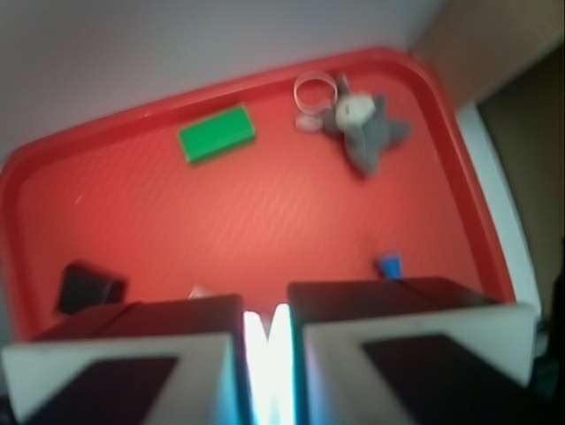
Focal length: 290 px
Question: Which has the larger depth value, point x=374, y=220 or point x=156, y=17? Tell me briefly.
Answer: Point x=374, y=220 is the farther one.

Question: Estimate how far from the lens point x=411, y=120 is. Roughly is fine. Tell me briefly.
Answer: Depth: 25 centimetres.

Question: Say the depth of point x=19, y=83. Roughly is fine. Tell me briefly.
Answer: Close to 18 centimetres.

Question: Next, the distance between point x=156, y=17 and point x=19, y=83. Roughly is fine. Tell me briefly.
Answer: Straight line: 11 centimetres.

Question: From this vantage point, how far off is point x=447, y=73? Roughly is fine. Tell me briefly.
Answer: Around 23 centimetres.

Question: So how far away from us is point x=249, y=128 in this picture? Roughly is fine. Tell me briefly.
Answer: It's about 25 centimetres away.

Question: does point x=325, y=91 sit further than 10 centimetres away from the lens
Answer: yep

